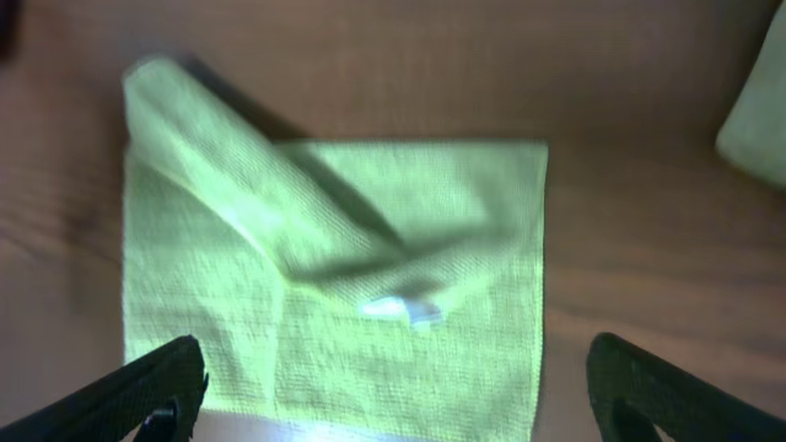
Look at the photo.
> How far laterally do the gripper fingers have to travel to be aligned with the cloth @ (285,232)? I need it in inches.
2.5 in to the left.
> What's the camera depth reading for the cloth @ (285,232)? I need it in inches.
About 9.6 in.
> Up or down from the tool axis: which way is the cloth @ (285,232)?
Down.
